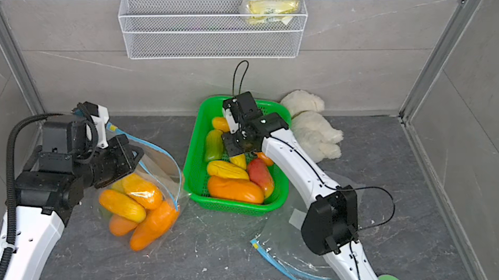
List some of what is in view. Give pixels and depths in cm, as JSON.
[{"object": "yellow sponge in wire basket", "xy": [258, 10], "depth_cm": 86.9}]
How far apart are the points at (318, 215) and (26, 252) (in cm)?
47.8
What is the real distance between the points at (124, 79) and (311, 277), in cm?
75.7
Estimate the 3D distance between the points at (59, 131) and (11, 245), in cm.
16.6
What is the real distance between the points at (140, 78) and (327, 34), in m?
0.55
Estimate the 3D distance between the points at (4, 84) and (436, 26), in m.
1.19
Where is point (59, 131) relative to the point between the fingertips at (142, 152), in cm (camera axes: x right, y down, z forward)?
-8.3, -3.4, -21.2
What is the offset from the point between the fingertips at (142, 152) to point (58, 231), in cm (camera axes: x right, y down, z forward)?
-7.0, 10.1, -25.0
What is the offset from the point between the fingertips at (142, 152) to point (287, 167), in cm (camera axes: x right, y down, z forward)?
28.9, 3.1, 1.8
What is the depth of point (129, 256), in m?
0.93
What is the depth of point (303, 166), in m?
0.75
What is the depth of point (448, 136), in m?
1.08
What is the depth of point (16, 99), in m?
1.15
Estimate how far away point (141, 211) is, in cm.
88.0
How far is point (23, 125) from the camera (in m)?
0.59
